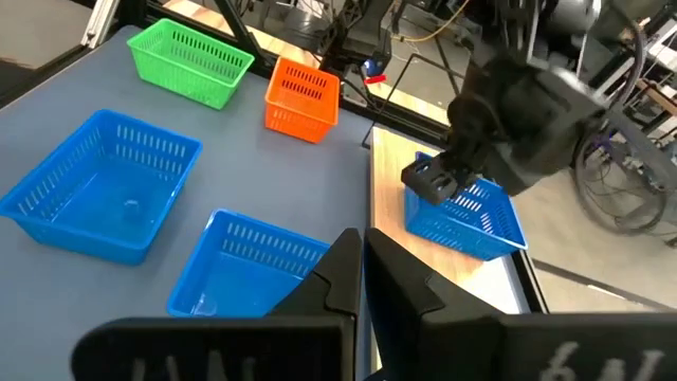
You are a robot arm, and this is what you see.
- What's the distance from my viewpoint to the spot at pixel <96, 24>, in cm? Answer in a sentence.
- In camera coordinates, the spot at pixel <96, 24> has a depth of 51.9 cm.
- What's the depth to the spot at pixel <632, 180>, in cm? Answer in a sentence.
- The z-distance from the camera to the spot at pixel <632, 180> is 297.0 cm.
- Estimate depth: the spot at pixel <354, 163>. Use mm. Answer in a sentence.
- The spot at pixel <354, 163> is at a depth of 571 mm.
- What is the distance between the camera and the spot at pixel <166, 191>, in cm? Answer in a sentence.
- From the viewpoint of this photo, the spot at pixel <166, 191> is 39.2 cm away.
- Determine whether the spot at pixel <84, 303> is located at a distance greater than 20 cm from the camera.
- Yes
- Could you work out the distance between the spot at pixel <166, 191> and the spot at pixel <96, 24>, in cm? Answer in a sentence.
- From the spot at pixel <166, 191> to the spot at pixel <96, 24> it is 33.0 cm.
